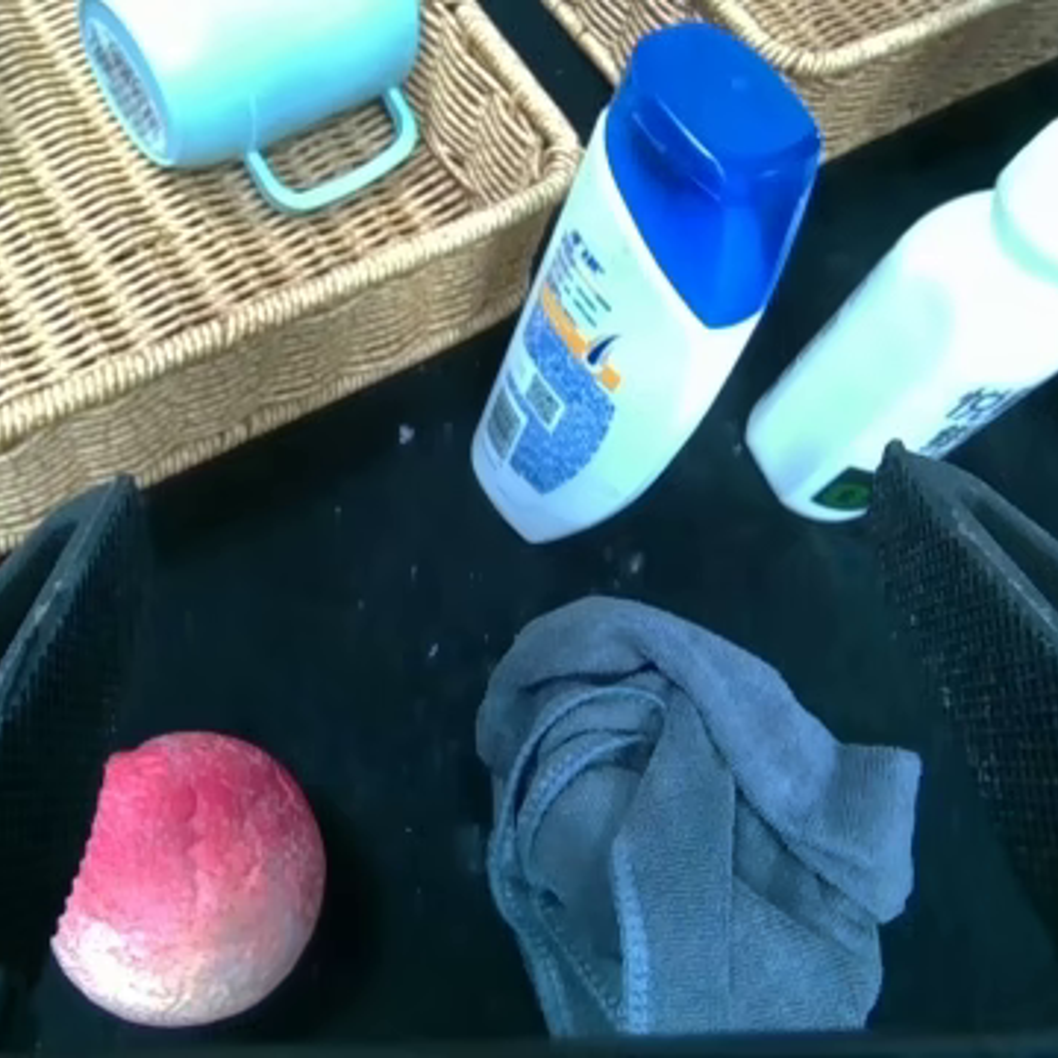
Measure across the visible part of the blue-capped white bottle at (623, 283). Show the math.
Physical size ≈ 5.3 cm
Opposite edges: (548, 253), (747, 334)
Apparent size = √((747 − 548)² + (334 − 253)²) = 215 px
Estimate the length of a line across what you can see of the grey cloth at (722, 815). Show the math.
Physical size ≈ 10.8 cm
Opposite edges: (496, 820), (911, 811)
Apparent size = √((911 − 496)² + (820 − 811)²) = 415 px
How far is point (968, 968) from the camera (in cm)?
28.6
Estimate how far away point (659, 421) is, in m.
0.239
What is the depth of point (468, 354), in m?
0.350
